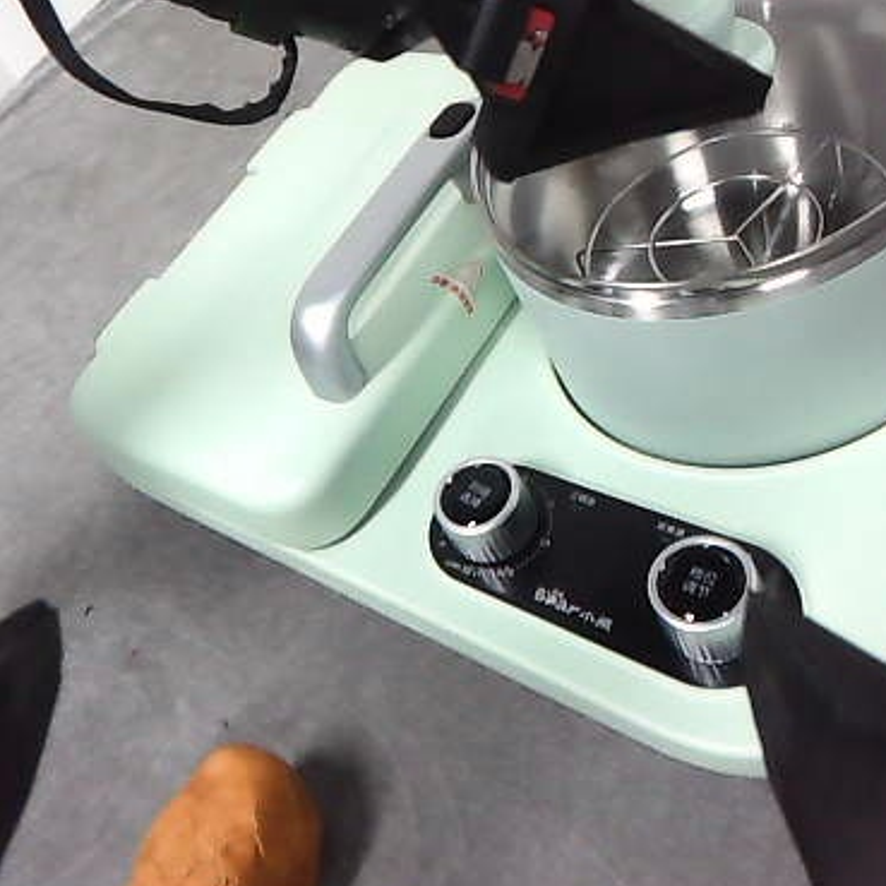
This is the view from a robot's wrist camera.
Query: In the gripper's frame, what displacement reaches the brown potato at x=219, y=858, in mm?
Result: left by 61 millimeters / down by 209 millimeters / forward by 174 millimeters
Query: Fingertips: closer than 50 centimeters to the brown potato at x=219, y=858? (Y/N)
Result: Y
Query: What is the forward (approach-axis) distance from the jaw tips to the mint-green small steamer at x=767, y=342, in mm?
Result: 193 millimeters
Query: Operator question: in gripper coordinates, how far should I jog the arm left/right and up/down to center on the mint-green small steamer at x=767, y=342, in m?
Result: right by 0.11 meters / down by 0.03 meters
